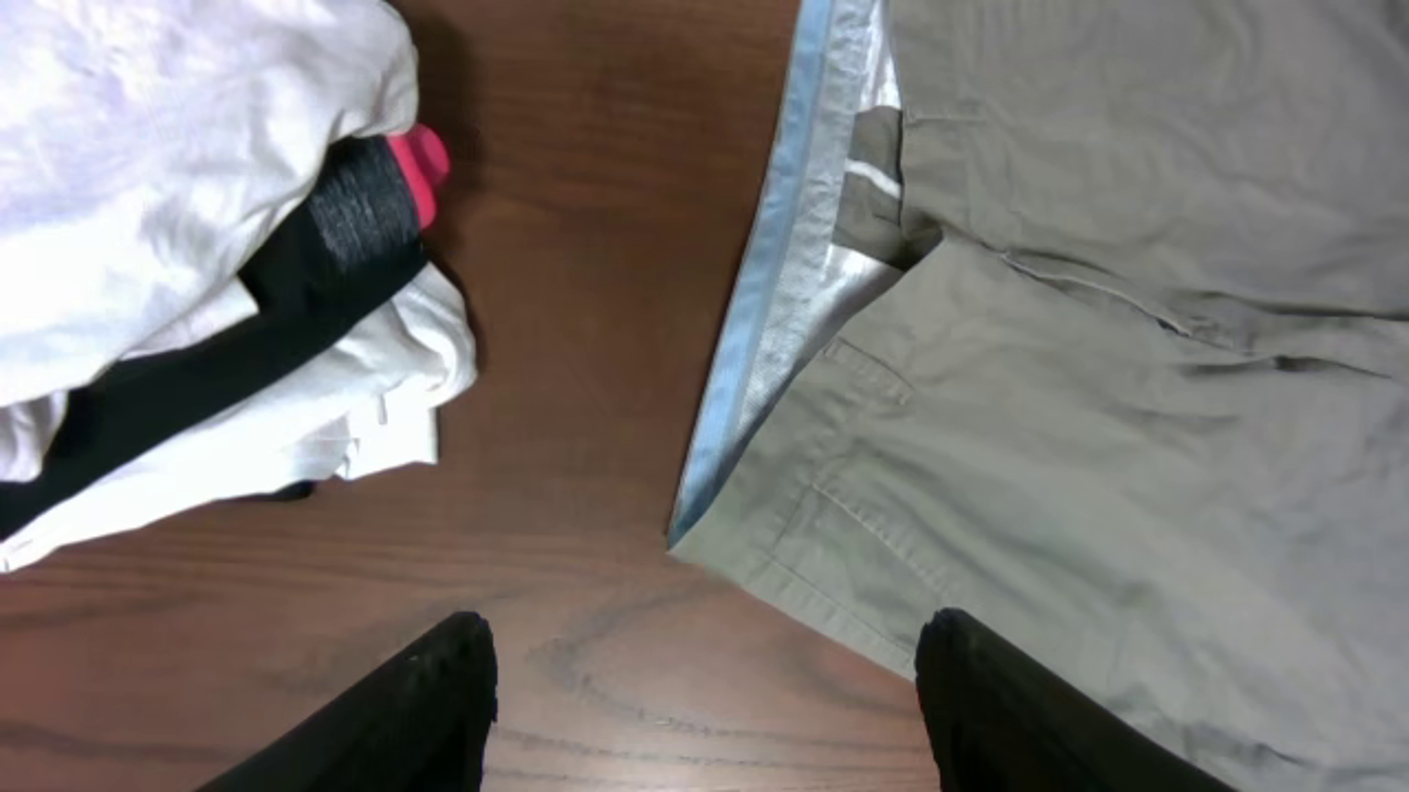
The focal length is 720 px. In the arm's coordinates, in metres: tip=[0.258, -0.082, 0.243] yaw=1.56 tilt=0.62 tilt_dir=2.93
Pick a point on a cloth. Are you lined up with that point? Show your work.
Cloth: pixel (159, 168)
Where the gripper would land if it went straight down: (633, 544)
Offset right in the picture ≈ -0.153 m
Offset up in the picture ≈ 0.119 m
Picture right, in the arm's axes = (cos(yaw), sin(yaw)) = (cos(1.56), sin(1.56)) = (0.011, 1.000)
Picture up, in the arm's axes = (-sin(yaw), cos(yaw)) = (-1.000, 0.011)
Move = offset right × picture right + offset up × picture up = -0.153 × (0.011, 1.000) + 0.119 × (-1.000, 0.011) = (-0.121, -0.152) m
Goal = tip + move = (0.258, -0.082) + (-0.121, -0.152) = (0.137, -0.234) m
Distance to move = √((-0.121)² + (-0.152)²) = 0.194 m
Lined up (within 0.02 m)? 0.194 ≥ 0.02, so no
